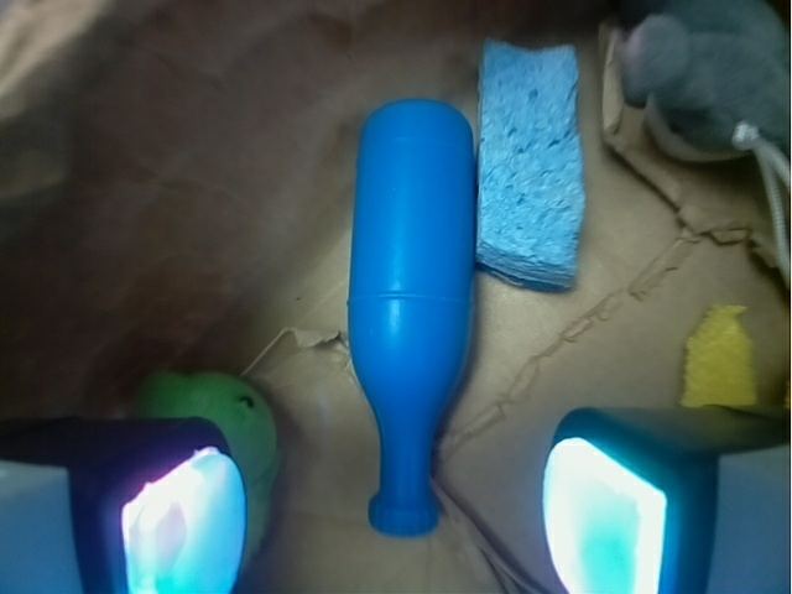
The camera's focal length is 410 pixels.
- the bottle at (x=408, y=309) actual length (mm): 110
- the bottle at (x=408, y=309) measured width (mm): 32
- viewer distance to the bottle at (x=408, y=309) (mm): 100
